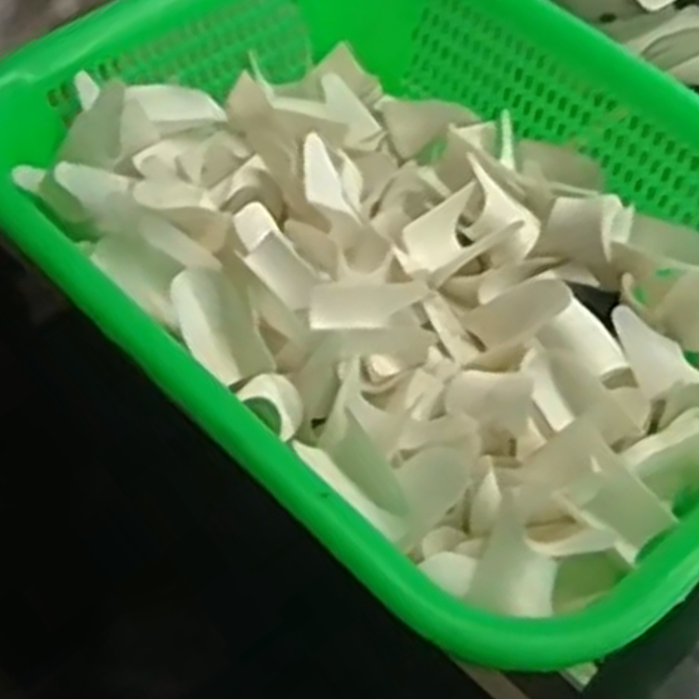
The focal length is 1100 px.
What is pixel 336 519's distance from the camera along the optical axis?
1.295 feet

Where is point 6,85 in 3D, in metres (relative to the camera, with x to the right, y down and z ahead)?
(-0.156, -0.120, 0.523)

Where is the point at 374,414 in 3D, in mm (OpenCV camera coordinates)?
(11, 28, 473)

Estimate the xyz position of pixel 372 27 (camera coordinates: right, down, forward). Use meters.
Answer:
(0.014, -0.181, 0.633)

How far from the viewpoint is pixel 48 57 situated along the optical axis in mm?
544

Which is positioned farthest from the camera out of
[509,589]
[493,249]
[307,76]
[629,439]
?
[307,76]

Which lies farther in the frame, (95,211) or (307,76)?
(307,76)

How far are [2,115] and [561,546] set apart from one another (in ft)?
1.039

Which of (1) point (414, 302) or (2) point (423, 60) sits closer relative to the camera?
(1) point (414, 302)

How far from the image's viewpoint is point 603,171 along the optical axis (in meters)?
0.578

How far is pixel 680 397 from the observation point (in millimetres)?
494

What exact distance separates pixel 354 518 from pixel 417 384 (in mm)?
104

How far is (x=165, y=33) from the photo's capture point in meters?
0.588

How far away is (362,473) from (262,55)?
0.933ft

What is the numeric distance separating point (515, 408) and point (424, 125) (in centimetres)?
20.4

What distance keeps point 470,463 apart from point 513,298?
98 mm

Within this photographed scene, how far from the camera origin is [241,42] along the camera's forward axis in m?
0.618

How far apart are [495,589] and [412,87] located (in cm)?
33.0

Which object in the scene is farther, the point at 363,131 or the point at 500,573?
the point at 363,131

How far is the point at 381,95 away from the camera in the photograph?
2.116ft

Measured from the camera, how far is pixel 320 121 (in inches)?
23.63

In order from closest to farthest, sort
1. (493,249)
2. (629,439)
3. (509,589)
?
(509,589)
(629,439)
(493,249)

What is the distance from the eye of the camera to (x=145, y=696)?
129.4 centimetres
